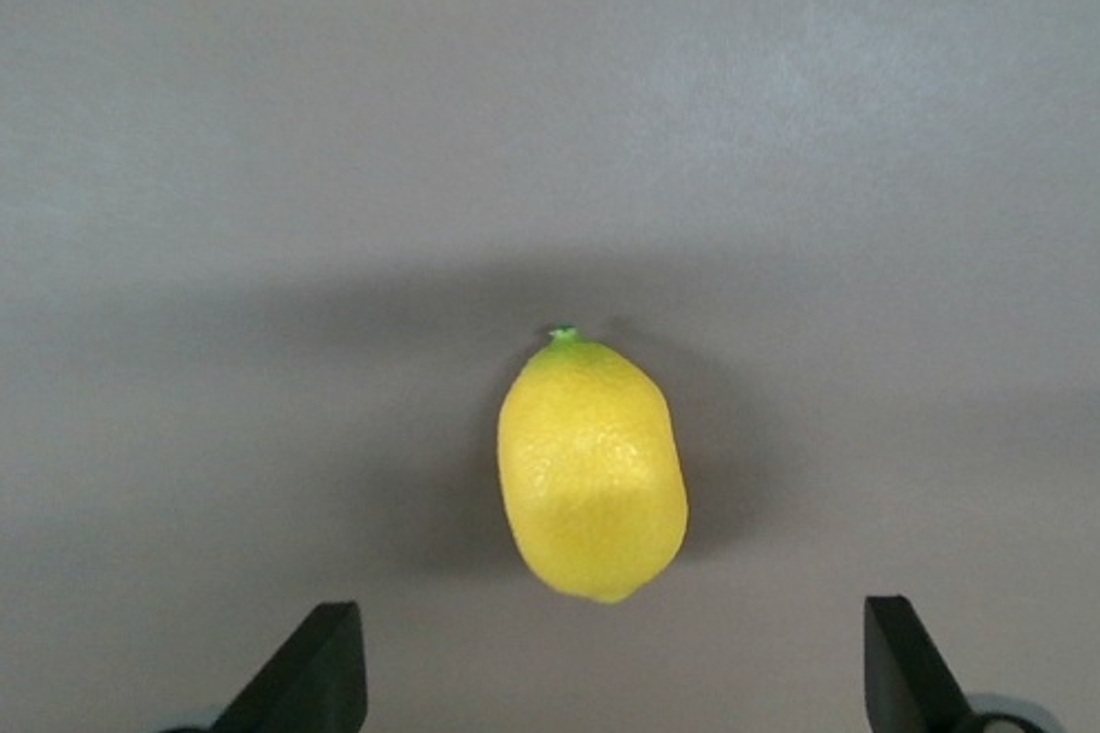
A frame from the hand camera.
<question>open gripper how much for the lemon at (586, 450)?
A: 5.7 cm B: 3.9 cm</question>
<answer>A</answer>
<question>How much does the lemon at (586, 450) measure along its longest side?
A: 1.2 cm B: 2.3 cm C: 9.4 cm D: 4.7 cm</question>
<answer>C</answer>
